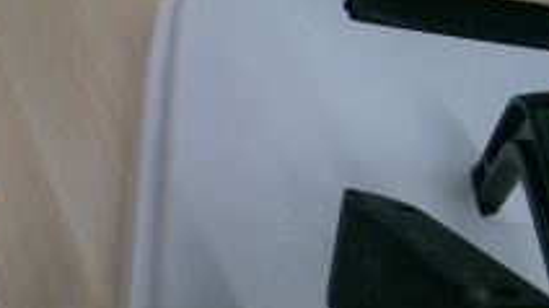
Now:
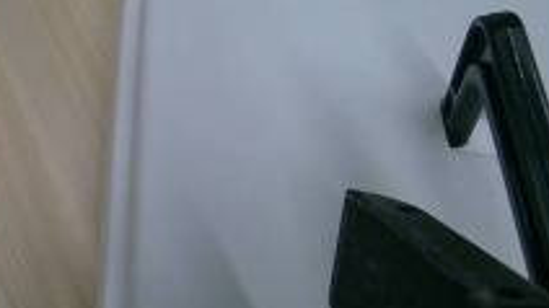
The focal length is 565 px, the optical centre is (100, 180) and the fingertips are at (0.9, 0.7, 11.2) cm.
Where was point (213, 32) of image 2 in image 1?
[241, 89]
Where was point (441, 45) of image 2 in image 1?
[471, 109]
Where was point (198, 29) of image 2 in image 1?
[225, 86]
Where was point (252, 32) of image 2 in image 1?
[280, 90]
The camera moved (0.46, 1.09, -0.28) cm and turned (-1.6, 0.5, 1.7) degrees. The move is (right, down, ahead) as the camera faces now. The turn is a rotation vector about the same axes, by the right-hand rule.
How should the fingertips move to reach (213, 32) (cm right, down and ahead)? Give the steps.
Same point in image 1: (241, 89)
Lens distortion: small
With the camera's turn undone = (241, 89) rotated by (1.6, -0.5, -1.7) degrees = (233, 69)
Disparity in y = 69 - 32 = 37 px
Pixels from centre = 69 - 180 = -111 px
Depth = (focal length * move down - pixels from centre * move ahead) / disparity = (565 * 1.09 - (-111) * (-0.28)) / 37 = (615.85 - 31.08) / 37 = 584.77 / 37 = 15.8 cm
Right of the camera = (x - centre x) * depth / focal length = (213 - 100) * 15.8 / 565 = 3.2 cm
Down from the camera = (y - centre y) * depth / focal length = (32 - 180) * 15.8 / 565 = -4.1 cm
Offset = (right, down, depth) - fingertips = (3.2, -4.1, 15.8) - (0.9, 0.7, 11.2) = (2.3, -4.8, 4.6) cm
Between the fingers? no
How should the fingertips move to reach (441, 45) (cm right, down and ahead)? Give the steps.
Same point in image 1: (471, 109)
Lens distortion: small
With the camera's turn undone = (471, 109) rotated by (1.6, -0.5, -1.7) degrees = (463, 82)
Disparity in y = 82 - 45 = 37 px
Pixels from centre = 82 - 180 = -98 px
Depth = (focal length * move down - pixels from centre * move ahead) / disparity = (565 * 1.09 - (-98) * (-0.28)) / 37 = (615.85 - 27.44) / 37 = 588.41 / 37 = 15.9 cm
Right of the camera = (x - centre x) * depth / focal length = (441 - 100) * 15.9 / 565 = 9.6 cm
Down from the camera = (y - centre y) * depth / focal length = (45 - 180) * 15.9 / 565 = -3.8 cm
Offset = (right, down, depth) - fingertips = (9.6, -3.8, 15.9) - (0.9, 0.7, 11.2) = (8.7, -4.5, 4.7) cm
Between the fingers? no
